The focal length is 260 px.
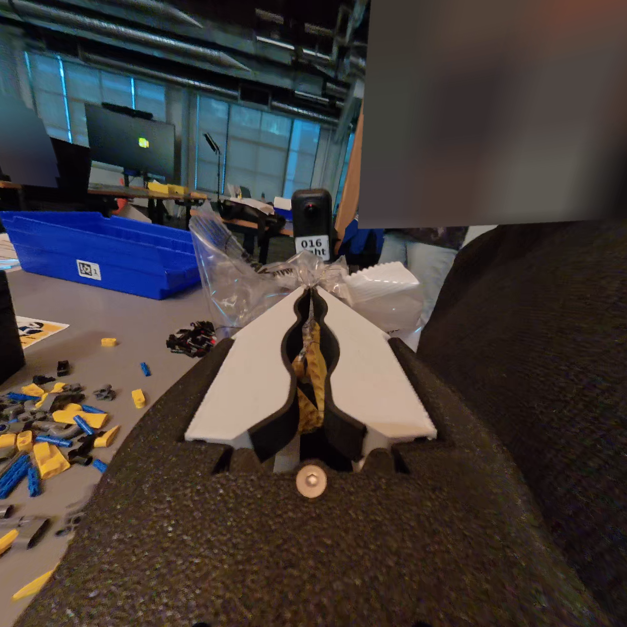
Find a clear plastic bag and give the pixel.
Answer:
(234,281)

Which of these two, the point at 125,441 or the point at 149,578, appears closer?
the point at 149,578

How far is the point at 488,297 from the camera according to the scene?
23.3 centimetres

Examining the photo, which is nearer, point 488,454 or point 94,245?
point 488,454

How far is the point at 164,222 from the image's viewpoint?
14.360 feet

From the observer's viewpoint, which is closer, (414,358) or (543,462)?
(414,358)

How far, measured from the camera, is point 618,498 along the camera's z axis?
11.2 centimetres

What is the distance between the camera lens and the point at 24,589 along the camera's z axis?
5.41 inches

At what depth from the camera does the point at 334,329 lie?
0.329ft

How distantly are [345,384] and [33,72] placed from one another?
27.551 ft

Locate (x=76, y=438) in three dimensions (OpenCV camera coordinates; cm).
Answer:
(-19.7, 10.4, 21.9)

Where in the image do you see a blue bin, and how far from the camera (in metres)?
(102, 247), 0.452 metres

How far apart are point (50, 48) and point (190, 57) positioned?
2.725 meters

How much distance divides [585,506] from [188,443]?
0.174 m

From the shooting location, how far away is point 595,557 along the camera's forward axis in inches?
4.41

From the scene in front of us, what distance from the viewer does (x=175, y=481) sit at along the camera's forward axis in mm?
55

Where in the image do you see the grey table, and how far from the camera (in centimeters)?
[102, 315], 40.6 centimeters

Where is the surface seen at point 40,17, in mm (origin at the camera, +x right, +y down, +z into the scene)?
(-4042, -4371, 3888)

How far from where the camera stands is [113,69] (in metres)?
4.909
